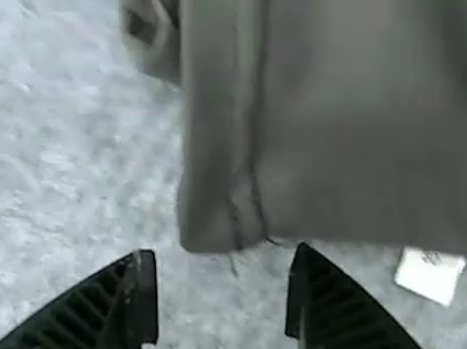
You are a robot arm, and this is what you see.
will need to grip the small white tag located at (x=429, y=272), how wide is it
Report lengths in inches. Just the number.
0.7
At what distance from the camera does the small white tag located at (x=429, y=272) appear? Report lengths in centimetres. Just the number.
16.6
